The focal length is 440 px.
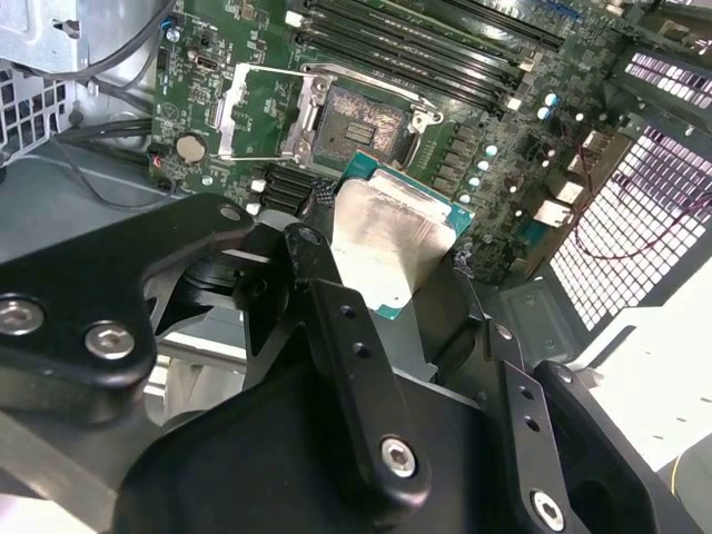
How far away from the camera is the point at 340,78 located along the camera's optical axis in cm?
29.1

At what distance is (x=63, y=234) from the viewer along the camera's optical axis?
0.271 meters

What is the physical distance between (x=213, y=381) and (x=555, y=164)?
345 millimetres

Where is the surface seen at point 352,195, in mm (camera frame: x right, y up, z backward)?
(-1, 22, -137)

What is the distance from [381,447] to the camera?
6.2 cm

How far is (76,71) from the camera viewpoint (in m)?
0.220

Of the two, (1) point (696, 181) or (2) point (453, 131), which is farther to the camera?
(2) point (453, 131)

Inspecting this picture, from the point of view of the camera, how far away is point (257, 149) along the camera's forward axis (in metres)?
0.324

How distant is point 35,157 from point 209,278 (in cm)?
30.8

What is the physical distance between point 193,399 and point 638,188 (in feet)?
1.273

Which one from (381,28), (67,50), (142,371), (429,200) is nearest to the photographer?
(142,371)

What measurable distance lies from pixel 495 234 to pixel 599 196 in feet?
0.278

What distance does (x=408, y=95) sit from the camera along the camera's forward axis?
297 mm

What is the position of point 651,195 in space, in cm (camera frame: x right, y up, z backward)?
(17.2, 4.0, -25.2)

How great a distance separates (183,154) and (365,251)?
231 mm

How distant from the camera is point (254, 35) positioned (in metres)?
0.279

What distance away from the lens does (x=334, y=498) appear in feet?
0.197

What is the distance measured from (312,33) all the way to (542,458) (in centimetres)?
27.5

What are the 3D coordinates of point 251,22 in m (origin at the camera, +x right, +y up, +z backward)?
(-0.064, 0.152, -0.276)

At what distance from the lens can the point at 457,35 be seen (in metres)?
0.266

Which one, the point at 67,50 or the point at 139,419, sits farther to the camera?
the point at 67,50

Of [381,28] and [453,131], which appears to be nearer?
[381,28]

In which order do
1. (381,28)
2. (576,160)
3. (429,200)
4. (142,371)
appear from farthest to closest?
(576,160), (381,28), (429,200), (142,371)
